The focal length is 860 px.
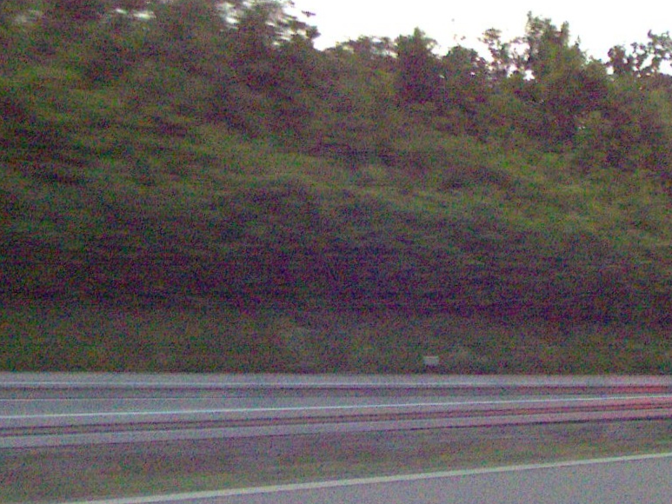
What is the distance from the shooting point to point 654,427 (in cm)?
1439

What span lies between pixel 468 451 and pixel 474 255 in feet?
58.9

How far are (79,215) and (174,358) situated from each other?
4331 millimetres

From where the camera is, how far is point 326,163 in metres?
27.8

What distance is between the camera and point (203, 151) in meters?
24.5

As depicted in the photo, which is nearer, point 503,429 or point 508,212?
point 503,429

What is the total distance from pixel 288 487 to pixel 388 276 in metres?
18.7

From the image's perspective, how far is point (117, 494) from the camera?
8.52 meters

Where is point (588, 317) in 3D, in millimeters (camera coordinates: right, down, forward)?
(9694, 2400, 32094)

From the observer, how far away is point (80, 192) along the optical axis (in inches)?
913

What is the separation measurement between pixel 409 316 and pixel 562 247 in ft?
23.6

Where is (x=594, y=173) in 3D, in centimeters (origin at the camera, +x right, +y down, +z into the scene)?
(1216, -353, 3999)

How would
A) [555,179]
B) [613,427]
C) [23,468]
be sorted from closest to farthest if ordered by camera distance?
1. [23,468]
2. [613,427]
3. [555,179]

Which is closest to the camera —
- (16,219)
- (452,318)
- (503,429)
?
(503,429)

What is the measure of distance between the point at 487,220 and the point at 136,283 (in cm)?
1199

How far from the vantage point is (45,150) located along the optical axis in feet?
80.8

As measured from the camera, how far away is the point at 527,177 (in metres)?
33.5

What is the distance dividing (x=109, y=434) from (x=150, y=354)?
13432 mm

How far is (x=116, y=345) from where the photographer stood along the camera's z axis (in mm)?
21988

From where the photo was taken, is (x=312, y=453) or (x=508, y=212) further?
(x=508, y=212)

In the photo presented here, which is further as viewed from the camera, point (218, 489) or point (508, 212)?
point (508, 212)

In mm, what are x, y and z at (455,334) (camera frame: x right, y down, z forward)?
(3920, 2577, 27565)

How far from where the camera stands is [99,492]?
8.63 m
